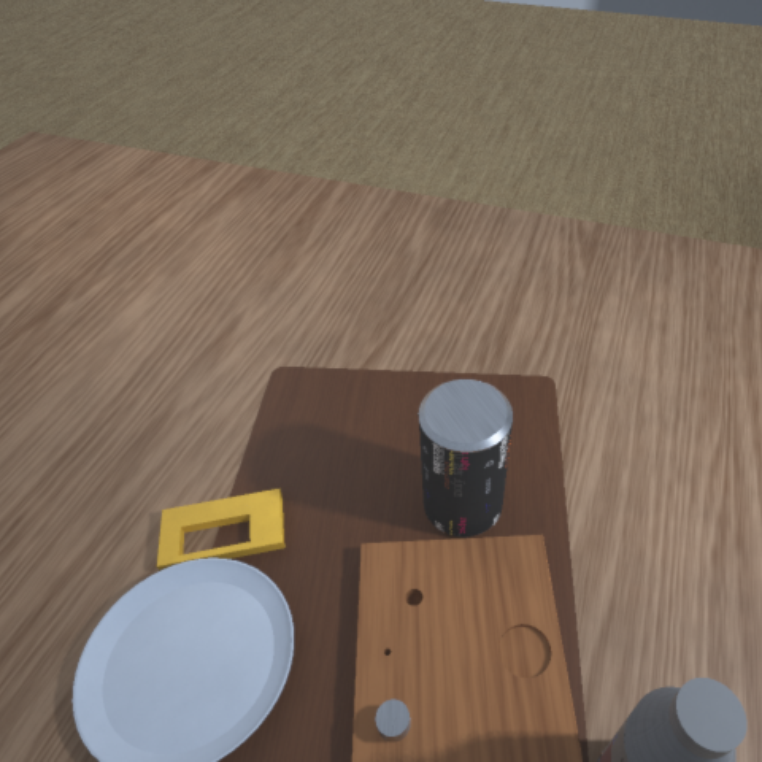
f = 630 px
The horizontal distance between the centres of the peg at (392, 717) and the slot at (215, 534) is 20.3 cm.
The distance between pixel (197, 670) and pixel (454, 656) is 17.8 cm.
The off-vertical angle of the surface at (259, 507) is 89°.
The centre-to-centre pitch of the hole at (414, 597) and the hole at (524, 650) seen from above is 8.6 cm.
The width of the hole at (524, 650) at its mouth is 3.6 cm.
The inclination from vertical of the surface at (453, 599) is 90°.
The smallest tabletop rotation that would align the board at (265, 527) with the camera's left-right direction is 8°.
